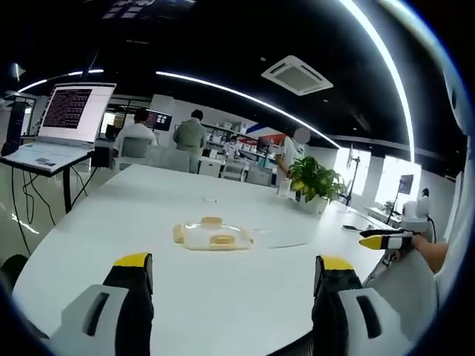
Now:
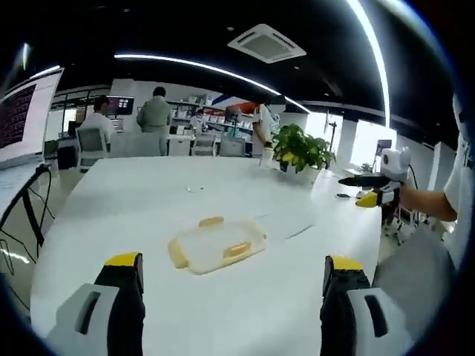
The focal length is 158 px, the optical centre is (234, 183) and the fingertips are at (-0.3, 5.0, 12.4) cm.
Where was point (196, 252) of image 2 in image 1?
[192, 235]
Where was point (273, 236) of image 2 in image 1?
[261, 244]
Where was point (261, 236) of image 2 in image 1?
[248, 239]
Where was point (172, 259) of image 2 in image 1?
[174, 237]
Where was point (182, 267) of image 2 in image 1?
[179, 242]
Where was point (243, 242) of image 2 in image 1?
[228, 235]
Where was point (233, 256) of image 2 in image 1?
[218, 244]
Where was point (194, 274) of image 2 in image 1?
[186, 248]
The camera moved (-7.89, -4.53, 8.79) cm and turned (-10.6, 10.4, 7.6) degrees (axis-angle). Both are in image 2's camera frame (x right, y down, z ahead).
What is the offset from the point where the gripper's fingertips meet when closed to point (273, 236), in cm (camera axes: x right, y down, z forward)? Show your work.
Same point in image 1: (261, 244)
Lens distortion: small
With the camera's turn undone = (261, 244) rotated by (10.6, -10.4, -7.6) degrees = (237, 210)
Parallax in x = 237 - 273 = -36 px
Pixels from centre = 237 - 234 = 3 px
Depth = (focal length · move right - pixels from centre · move ahead) / parallax = (158 · (-7.89) - 3 · 8.79) / (-36) = (-1246.62 - 26.37) / (-36) = -1272.99 / (-36) = 35.4 cm
Right of the camera ≈ 9.2 cm
Down from the camera ≈ 12.7 cm
From the fingertips = (right, down, depth) - fingertips = (9.2, 12.7, 35.4) - (-0.3, 5.0, 12.4) = (9.5, 7.7, 23.0) cm
Between the fingers? no
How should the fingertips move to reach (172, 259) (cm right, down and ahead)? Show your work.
Same point in image 1: (174, 237)
Lens distortion: too large to triangulate
Depth by eye ≈ 23.5 cm
Right of the camera ≈ -10.8 cm
Down from the camera ≈ 13.2 cm
From the fingertips = (right, down, depth) - fingertips = (-10.8, 13.2, 23.5) - (-0.3, 5.0, 12.4) = (-10.5, 8.2, 11.1) cm
Between the fingers? no
